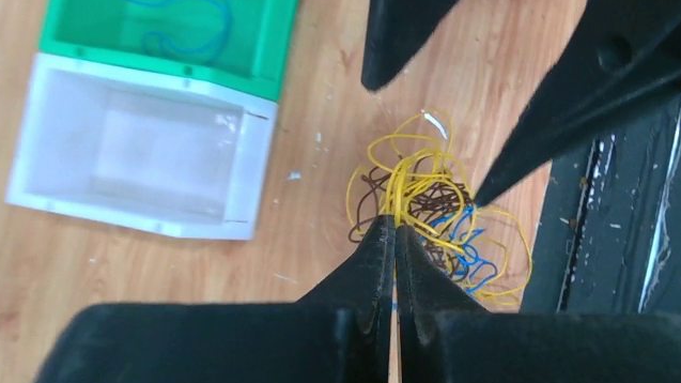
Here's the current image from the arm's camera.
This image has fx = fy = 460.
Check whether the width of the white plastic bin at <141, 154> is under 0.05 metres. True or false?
false

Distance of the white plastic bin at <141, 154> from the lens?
approximately 43.0 centimetres

